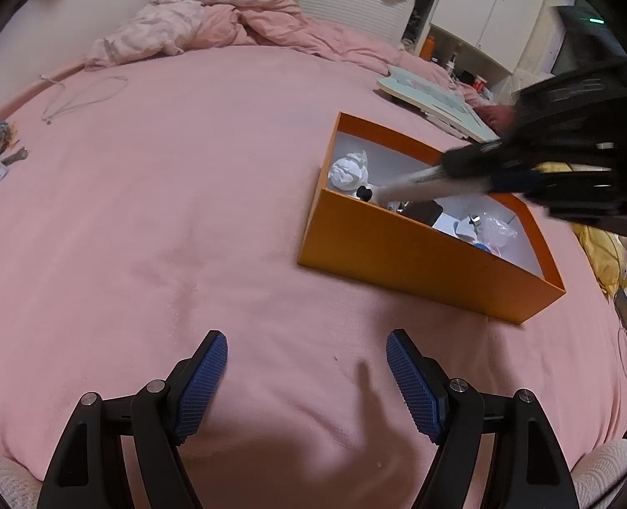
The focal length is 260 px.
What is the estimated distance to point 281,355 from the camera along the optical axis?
5.29 inches

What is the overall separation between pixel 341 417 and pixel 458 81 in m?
1.655

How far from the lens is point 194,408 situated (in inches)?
2.71

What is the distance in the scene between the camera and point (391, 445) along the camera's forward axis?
0.365 ft

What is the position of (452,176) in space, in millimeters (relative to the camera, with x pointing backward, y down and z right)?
(-117, -42, 73)

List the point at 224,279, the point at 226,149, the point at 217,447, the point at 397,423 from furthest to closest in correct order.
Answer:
the point at 226,149 > the point at 224,279 > the point at 397,423 > the point at 217,447

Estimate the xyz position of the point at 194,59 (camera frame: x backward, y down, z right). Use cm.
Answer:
(-50.6, -54.8, -32.2)

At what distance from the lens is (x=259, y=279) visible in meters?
0.161

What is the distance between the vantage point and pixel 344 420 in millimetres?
118

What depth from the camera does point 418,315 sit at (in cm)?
17.3

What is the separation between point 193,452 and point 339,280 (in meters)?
0.140

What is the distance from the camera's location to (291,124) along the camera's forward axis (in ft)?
1.015

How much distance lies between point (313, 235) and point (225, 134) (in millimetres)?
195

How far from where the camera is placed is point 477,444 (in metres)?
0.042

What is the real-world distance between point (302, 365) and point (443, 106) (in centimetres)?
75.8

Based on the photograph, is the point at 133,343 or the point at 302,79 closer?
the point at 133,343

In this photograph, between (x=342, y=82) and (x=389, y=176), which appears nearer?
(x=389, y=176)

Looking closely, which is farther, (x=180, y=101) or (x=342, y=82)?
(x=342, y=82)

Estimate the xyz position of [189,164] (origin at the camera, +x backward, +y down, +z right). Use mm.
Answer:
(-217, -88, -119)

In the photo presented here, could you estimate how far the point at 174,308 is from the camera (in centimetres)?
13.3

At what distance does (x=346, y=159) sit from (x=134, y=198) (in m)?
0.195

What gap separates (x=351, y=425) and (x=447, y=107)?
0.808 meters

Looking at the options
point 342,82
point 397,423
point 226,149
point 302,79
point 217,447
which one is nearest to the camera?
point 217,447
